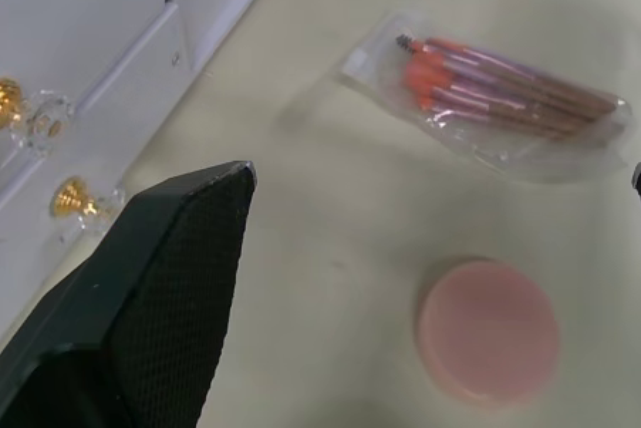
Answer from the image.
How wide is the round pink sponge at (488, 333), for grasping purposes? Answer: Best guess: 0.055 m.
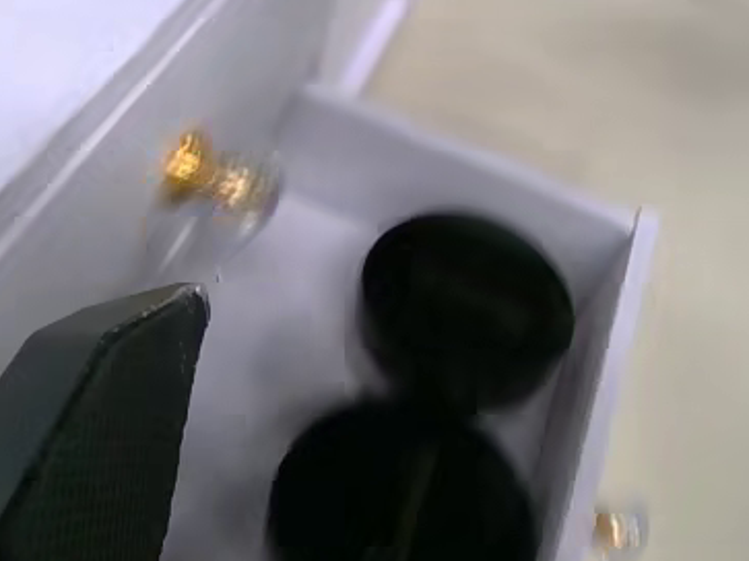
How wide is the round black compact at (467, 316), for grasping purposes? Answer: Best guess: 0.052 m.
